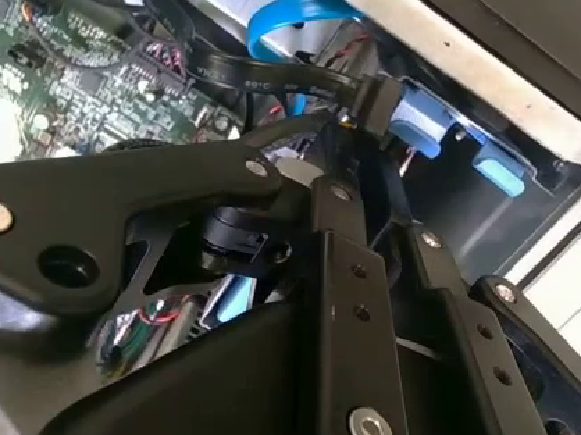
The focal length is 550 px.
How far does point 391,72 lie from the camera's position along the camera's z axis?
157 mm

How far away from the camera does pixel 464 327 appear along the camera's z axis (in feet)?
0.304

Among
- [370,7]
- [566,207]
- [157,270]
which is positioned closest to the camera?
[157,270]

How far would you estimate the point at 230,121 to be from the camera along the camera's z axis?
12.11 inches

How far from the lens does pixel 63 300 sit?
0.224ft

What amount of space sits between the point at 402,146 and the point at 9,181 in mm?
113

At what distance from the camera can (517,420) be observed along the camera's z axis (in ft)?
0.252

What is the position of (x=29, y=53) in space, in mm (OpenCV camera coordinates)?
(-142, -90, 305)

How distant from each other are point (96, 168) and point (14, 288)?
28mm

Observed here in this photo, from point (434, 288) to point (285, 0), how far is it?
8.6 cm

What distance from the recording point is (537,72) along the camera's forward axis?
0.135 meters

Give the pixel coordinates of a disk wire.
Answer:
[217, 64]

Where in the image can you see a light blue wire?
(295, 11)

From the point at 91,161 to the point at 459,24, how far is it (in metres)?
0.094

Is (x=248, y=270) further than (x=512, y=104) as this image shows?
No

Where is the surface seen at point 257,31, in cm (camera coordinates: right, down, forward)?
(-0.9, -5.2, 15.1)

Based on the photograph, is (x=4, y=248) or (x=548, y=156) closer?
(x=4, y=248)

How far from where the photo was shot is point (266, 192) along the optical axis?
108 millimetres

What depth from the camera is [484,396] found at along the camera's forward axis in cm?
7.9
